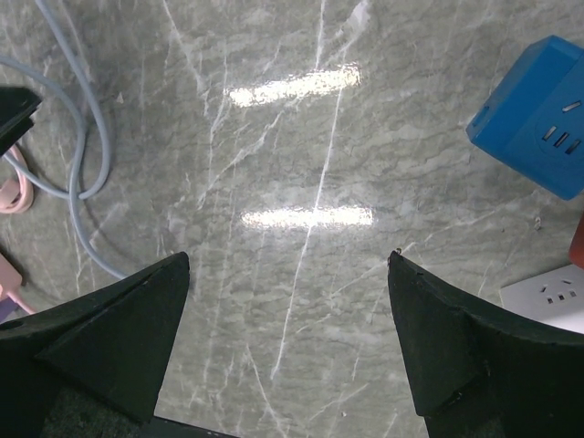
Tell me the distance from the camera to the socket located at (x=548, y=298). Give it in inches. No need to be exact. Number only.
10

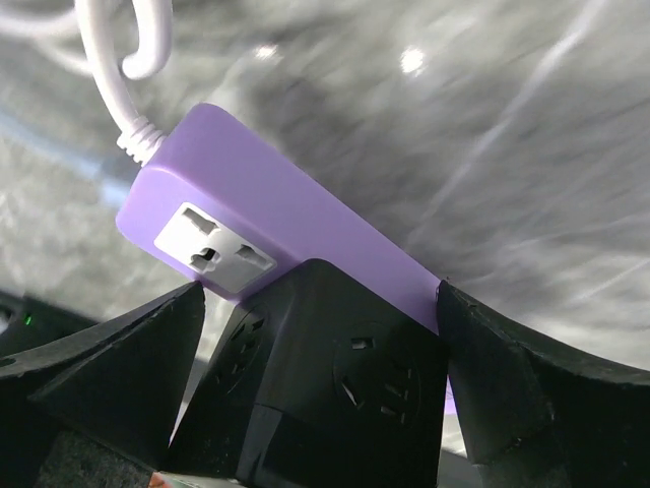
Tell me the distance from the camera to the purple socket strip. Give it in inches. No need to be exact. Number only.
4

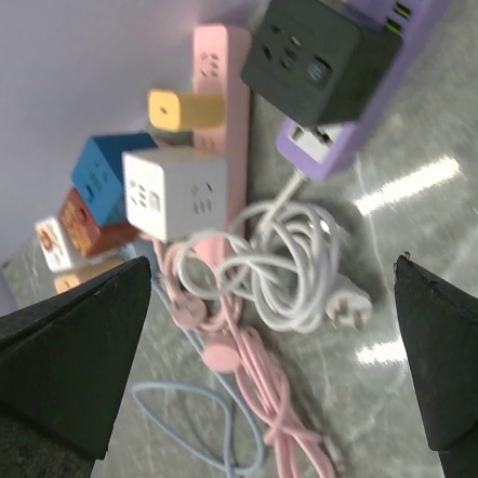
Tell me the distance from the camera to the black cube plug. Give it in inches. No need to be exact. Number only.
9

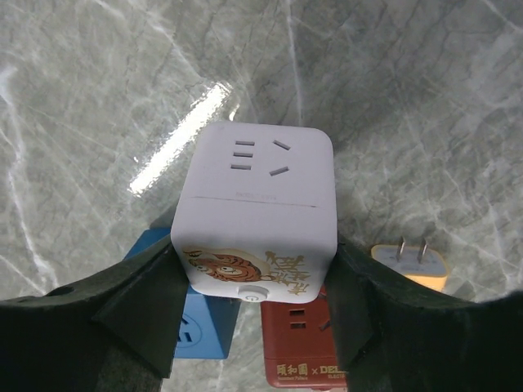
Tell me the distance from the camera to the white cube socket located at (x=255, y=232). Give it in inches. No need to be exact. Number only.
4

